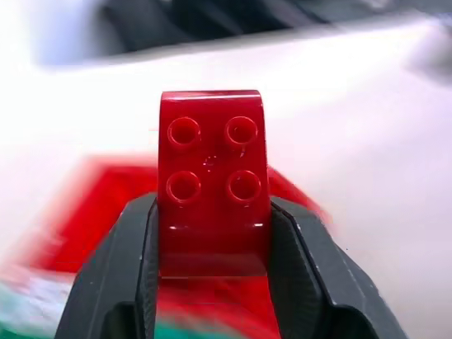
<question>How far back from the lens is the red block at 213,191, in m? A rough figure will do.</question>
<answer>0.09 m</answer>
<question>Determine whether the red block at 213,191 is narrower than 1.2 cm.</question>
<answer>no</answer>
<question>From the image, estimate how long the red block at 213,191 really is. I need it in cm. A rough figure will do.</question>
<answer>5 cm</answer>
